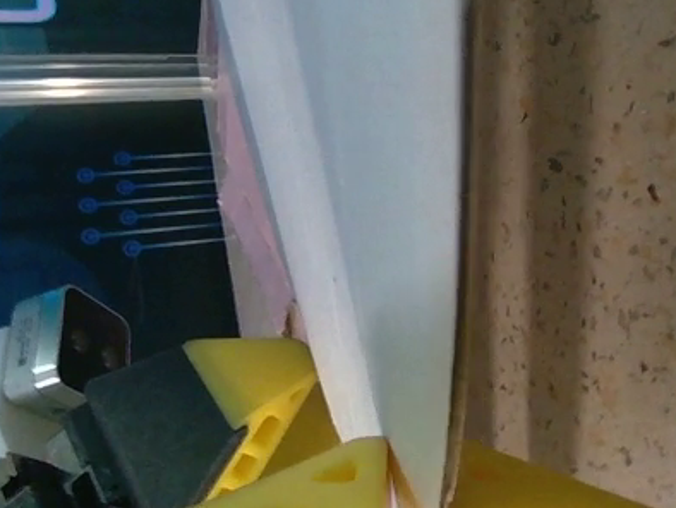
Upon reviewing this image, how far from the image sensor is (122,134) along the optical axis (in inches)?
30.85

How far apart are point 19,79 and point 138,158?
149 millimetres

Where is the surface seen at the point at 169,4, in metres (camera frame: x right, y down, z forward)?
(-0.180, -0.267, 0.725)

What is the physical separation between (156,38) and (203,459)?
0.678 metres

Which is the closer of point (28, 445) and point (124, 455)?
point (124, 455)

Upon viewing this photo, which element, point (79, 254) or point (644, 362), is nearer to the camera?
point (644, 362)

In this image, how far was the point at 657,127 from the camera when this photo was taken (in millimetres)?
110

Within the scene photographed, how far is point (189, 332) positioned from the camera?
27.94 inches

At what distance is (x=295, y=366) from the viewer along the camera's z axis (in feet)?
0.691

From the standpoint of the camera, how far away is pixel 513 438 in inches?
6.71

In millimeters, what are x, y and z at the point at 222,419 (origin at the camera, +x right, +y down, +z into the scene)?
(-32, 46, 193)

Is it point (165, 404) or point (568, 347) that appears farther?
point (165, 404)

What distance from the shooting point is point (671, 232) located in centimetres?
11.0

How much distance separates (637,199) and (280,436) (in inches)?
5.09

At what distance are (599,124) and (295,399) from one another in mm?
123

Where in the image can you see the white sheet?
[366,151]

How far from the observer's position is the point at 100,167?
0.761 meters

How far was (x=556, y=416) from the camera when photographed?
0.151m
